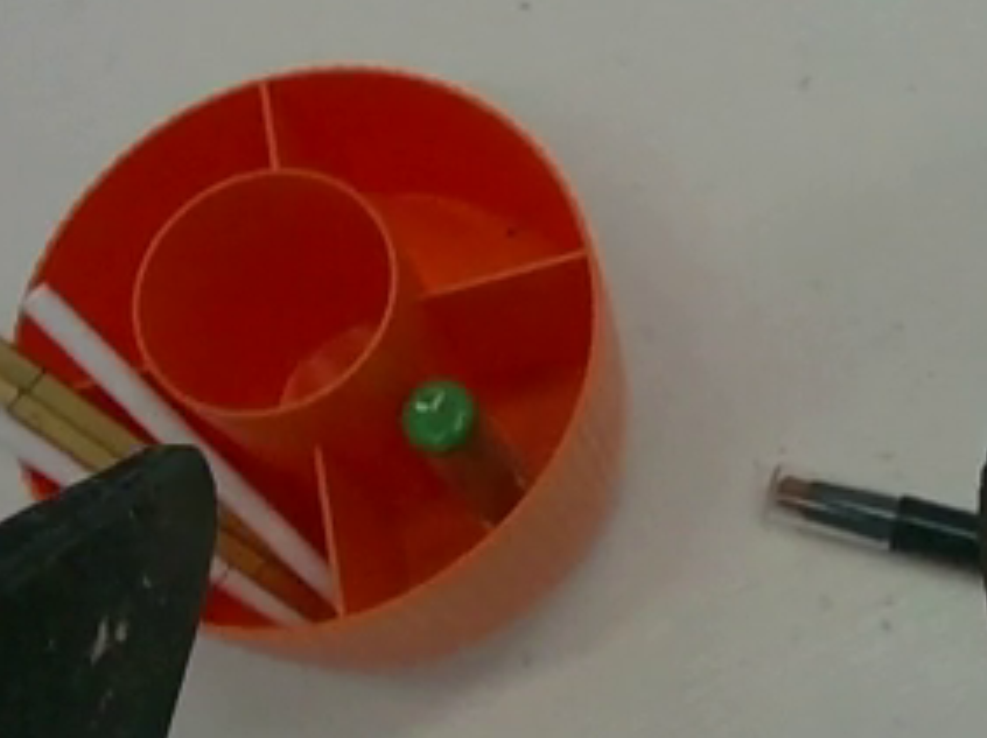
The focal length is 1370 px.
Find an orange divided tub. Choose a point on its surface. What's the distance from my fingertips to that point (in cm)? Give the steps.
Where the fingertips would meet: at (588, 472), depth ~ 14.9 cm
Orange divided tub: at (320, 243), depth ~ 33.1 cm
Forward = object depth - fingertip depth = 33.1 - 14.9 = 18.2 cm
Right of the fingertips ~ -7.2 cm
Down from the fingertips ~ -3.5 cm
Straight-line distance = sqrt(forward**2 + right**2 + down**2) = sqrt(18.2**2 + (-7.2)**2 + (-3.5)**2) = 19.9 cm
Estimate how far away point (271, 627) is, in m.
0.322
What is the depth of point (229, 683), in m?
0.395
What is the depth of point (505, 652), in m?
0.392
